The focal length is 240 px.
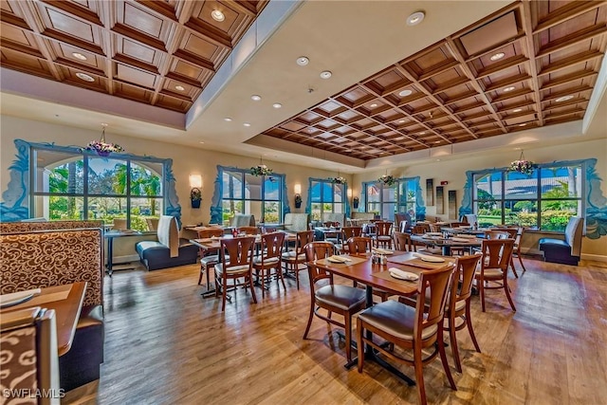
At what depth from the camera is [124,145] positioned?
18.7 feet

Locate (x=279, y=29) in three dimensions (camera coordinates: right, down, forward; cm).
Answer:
(-23, -168, 236)

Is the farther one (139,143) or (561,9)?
(139,143)

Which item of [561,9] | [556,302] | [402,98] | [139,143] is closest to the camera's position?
[561,9]

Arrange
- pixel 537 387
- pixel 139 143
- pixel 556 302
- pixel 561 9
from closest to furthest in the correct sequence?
pixel 537 387, pixel 561 9, pixel 556 302, pixel 139 143

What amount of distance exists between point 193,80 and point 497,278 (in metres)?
5.36

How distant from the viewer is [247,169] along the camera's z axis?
25.9 feet

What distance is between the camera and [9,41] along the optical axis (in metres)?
3.10

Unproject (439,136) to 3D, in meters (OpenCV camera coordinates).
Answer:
(3.85, -1.88, 6.88)

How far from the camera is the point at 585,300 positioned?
3.50 meters

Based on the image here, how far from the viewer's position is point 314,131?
259 inches

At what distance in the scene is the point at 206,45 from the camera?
3.17 metres

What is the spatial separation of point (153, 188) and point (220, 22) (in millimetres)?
4854

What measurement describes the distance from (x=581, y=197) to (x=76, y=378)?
32.7 feet

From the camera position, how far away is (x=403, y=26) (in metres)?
2.31

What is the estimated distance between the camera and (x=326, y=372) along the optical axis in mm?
2033

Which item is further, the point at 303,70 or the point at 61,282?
the point at 303,70

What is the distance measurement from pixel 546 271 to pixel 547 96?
11.3 feet

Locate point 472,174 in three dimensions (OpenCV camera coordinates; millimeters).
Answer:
(5477, -890, 7863)

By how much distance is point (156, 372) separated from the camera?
2045 millimetres

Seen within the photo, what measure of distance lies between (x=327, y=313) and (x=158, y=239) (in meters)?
4.80

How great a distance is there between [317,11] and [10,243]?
314cm

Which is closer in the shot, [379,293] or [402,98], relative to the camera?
[379,293]
